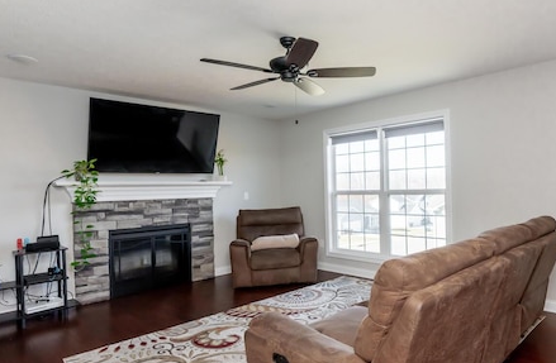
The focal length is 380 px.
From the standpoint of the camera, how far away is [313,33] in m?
2.98

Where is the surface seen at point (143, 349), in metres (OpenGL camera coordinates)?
(-1.05, -1.34, -3.16)

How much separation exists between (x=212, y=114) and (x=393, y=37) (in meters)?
3.04

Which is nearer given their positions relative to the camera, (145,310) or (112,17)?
(112,17)

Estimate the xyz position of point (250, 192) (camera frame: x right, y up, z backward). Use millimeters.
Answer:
(-420, -188, -6258)

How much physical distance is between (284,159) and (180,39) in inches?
141

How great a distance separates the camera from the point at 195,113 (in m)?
5.31

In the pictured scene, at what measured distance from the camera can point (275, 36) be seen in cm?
306

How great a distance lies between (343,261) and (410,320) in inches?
169

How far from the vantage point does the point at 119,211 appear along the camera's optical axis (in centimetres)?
498

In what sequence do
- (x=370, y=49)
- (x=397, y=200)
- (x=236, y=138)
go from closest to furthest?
(x=370, y=49), (x=397, y=200), (x=236, y=138)

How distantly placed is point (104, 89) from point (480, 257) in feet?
14.6

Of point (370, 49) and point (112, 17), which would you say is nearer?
point (112, 17)

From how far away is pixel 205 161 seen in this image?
558 centimetres

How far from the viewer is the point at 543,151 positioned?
3.55m

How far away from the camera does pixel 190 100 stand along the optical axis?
531cm

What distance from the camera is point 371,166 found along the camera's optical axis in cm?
531

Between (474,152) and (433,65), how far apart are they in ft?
3.74

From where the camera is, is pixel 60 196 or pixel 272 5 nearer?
pixel 272 5

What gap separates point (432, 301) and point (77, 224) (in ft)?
14.4

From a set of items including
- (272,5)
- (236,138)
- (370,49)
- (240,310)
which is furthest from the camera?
(236,138)

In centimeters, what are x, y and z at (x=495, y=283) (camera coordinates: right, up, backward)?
(109, -51, -179)

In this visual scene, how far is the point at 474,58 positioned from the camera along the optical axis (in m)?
3.49
